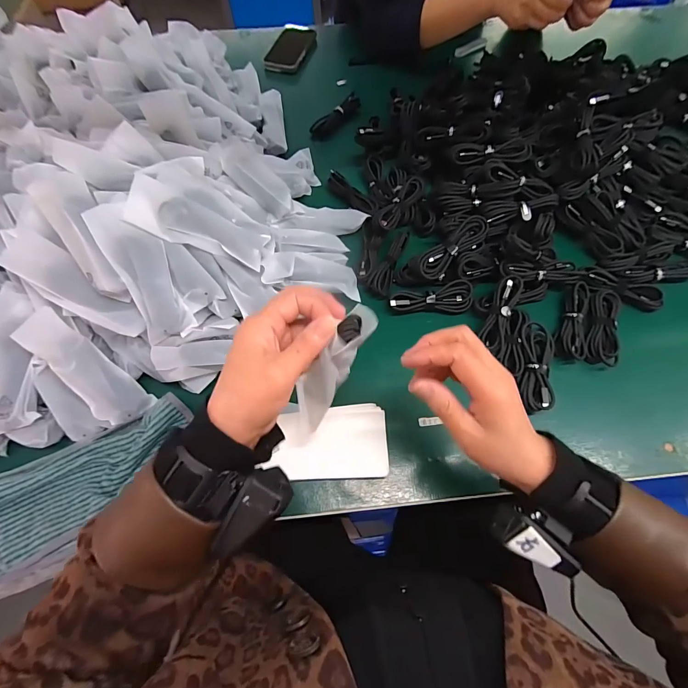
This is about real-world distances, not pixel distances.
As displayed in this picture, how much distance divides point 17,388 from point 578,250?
2.413ft

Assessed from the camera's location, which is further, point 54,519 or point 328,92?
point 328,92

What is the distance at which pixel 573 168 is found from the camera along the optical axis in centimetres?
49.4

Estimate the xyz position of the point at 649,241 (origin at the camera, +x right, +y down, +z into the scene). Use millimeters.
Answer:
(443, -149, 508)

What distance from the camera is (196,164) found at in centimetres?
43.7

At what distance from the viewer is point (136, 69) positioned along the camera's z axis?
1.693 feet

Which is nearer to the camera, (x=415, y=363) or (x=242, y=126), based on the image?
(x=415, y=363)

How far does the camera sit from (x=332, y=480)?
386mm

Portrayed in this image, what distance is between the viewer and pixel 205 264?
0.415 metres

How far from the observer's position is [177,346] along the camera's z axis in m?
0.408

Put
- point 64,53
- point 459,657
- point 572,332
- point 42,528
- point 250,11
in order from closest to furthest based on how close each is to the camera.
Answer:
point 459,657 → point 42,528 → point 572,332 → point 64,53 → point 250,11

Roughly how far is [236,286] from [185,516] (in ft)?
0.855

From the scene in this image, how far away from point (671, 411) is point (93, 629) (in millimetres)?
589

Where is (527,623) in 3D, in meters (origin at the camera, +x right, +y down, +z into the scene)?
(0.114, 0.175, 0.220)

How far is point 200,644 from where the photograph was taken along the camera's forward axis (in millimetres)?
234

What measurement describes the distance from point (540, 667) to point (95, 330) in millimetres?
496

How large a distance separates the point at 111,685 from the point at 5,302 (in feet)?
1.274

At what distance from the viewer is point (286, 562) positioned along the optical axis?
0.359 m

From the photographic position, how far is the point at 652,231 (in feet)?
1.693

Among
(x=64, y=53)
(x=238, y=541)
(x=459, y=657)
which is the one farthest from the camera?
(x=64, y=53)

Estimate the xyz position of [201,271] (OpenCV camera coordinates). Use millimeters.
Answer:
(-169, -86, 415)

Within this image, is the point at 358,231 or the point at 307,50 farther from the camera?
the point at 307,50

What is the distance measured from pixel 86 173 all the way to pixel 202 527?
0.409 metres
